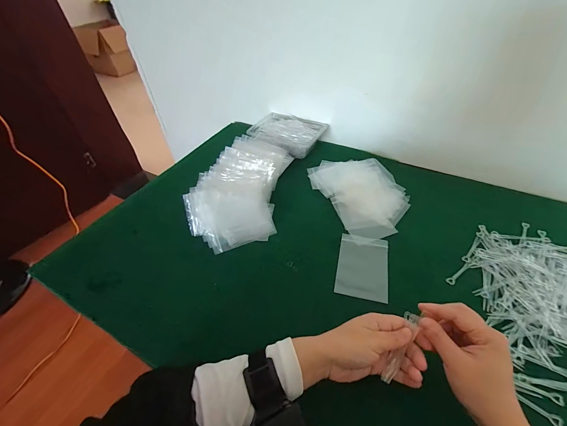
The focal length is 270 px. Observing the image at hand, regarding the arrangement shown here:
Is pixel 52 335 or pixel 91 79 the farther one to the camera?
pixel 91 79

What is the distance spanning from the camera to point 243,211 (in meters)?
0.516

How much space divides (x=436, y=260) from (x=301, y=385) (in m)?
0.303

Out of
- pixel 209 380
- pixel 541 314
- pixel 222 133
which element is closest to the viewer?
pixel 209 380

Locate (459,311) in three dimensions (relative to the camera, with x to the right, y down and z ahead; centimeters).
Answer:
(19.8, 11.1, 30.5)

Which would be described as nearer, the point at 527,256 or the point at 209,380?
the point at 209,380

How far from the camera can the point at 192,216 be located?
1.683 feet

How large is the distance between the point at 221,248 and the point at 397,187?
38.2cm

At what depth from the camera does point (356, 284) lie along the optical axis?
0.431 meters

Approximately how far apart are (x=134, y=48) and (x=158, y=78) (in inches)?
4.04

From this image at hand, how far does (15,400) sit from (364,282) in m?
1.384

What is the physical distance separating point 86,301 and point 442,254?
597 millimetres

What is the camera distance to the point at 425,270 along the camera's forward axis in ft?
1.458

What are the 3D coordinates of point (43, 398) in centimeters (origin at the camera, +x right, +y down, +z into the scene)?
(-93.3, 71.9, 105.6)

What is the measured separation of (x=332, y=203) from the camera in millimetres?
550

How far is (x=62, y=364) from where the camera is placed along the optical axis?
1083mm

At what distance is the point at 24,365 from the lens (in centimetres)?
103.7

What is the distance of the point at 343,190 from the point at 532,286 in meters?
0.335

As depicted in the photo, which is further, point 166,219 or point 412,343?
point 166,219

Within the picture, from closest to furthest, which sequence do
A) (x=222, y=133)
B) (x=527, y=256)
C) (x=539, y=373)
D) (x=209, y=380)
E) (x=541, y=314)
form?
1. (x=209, y=380)
2. (x=539, y=373)
3. (x=541, y=314)
4. (x=527, y=256)
5. (x=222, y=133)

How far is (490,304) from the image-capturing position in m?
0.398

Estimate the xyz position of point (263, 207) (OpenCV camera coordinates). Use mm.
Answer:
(-38, -10, 525)

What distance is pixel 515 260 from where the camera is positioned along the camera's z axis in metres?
0.438
